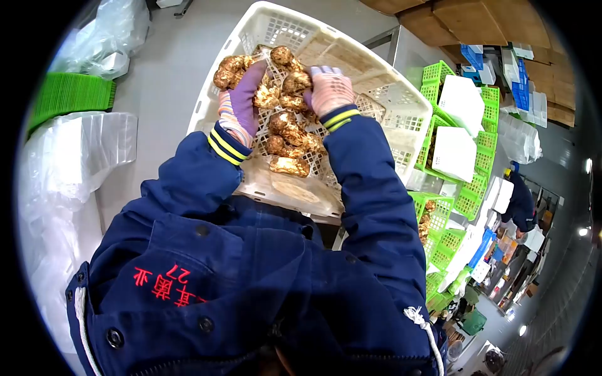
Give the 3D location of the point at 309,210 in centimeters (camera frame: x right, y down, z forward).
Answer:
(-0.6, 1.8, 37.0)

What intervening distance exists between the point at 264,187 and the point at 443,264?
898 mm

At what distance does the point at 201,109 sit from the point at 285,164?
0.787 ft

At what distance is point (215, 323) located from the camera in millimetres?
101

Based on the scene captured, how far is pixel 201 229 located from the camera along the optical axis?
0.171m

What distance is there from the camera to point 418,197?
0.530 m

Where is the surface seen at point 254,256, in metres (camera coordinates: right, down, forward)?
(-0.059, 0.056, 0.184)

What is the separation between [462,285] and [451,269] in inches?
18.24

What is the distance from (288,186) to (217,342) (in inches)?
13.85

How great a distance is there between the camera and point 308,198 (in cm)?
40.1

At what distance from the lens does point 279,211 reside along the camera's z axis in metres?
0.424

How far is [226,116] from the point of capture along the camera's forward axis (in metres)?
0.227

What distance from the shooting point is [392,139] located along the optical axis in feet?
1.607

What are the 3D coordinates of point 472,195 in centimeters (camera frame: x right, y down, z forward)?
(69.7, -2.3, 62.7)

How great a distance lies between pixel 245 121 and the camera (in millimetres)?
235

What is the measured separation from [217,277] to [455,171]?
825mm

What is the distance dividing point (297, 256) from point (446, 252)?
0.869m

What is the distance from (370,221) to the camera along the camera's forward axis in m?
0.297
